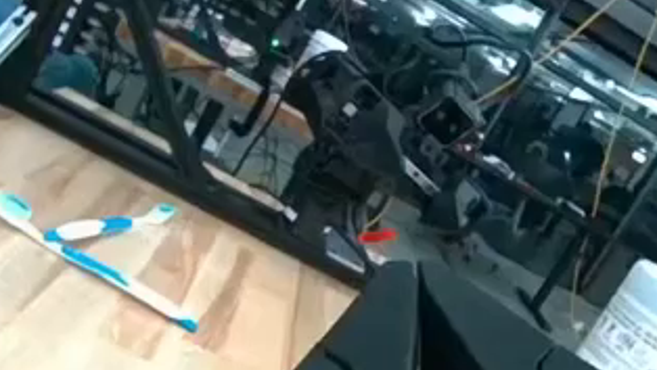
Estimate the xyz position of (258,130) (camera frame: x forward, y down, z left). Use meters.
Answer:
(1.729, -0.138, 0.174)

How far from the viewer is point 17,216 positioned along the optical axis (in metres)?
0.53

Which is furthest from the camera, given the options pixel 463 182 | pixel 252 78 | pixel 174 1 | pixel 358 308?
pixel 174 1

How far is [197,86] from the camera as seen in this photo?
1723 mm

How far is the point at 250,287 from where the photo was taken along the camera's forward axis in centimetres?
65.0

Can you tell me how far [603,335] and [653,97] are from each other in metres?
4.57

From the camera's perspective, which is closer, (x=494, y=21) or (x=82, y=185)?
(x=82, y=185)

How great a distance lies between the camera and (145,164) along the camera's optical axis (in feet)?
2.51

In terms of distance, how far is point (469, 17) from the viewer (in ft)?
14.91

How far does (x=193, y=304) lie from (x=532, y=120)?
4408 millimetres

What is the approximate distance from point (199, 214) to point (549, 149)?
14.074 ft

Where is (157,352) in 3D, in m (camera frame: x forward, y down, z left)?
(0.475, 0.115, 0.117)

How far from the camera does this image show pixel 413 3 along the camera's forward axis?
179.04 inches

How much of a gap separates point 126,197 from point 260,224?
6.10 inches

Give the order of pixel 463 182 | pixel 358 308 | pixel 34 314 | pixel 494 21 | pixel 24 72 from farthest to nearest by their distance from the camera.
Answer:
pixel 494 21
pixel 24 72
pixel 463 182
pixel 34 314
pixel 358 308

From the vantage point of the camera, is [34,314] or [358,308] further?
[34,314]

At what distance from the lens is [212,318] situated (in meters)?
0.56

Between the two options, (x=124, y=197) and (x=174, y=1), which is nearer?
(x=124, y=197)

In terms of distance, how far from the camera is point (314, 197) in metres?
0.78

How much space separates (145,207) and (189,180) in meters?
0.09

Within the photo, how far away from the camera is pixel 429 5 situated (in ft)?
14.91

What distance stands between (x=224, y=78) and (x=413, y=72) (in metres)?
1.11

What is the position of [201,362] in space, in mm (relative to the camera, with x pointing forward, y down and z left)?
(492, 127, 90)
